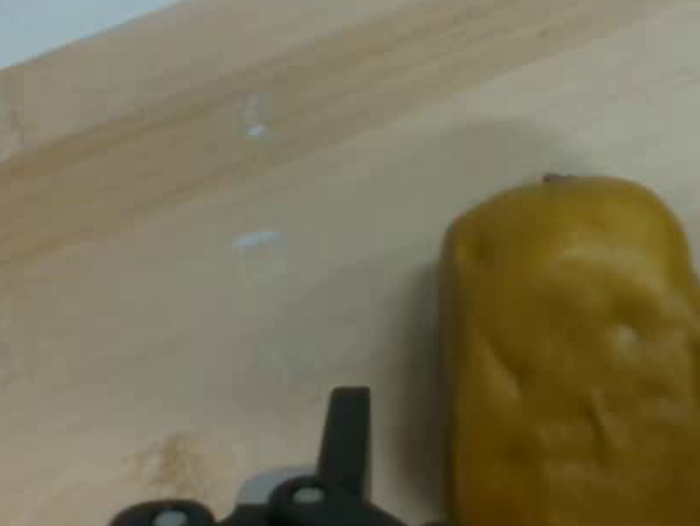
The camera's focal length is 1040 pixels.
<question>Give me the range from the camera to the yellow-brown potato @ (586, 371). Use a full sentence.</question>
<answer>In this image, the depth of the yellow-brown potato @ (586, 371) is roughly 7.3 in.</answer>
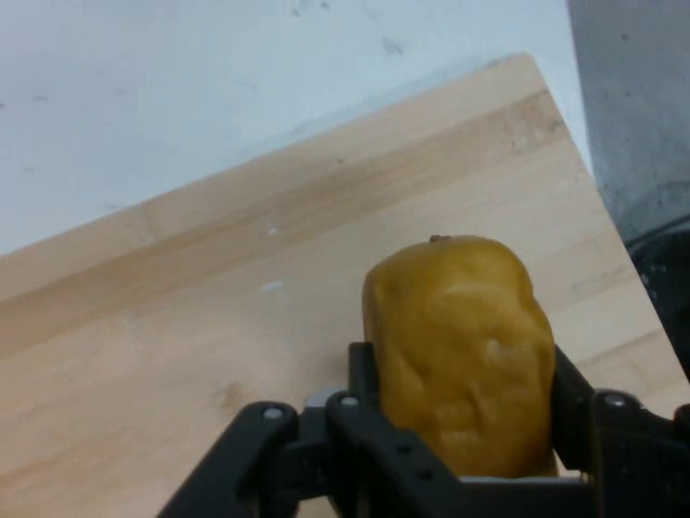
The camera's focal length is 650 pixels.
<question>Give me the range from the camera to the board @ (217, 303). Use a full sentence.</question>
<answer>In this image, the depth of the board @ (217, 303) is roughly 11.2 in.</answer>
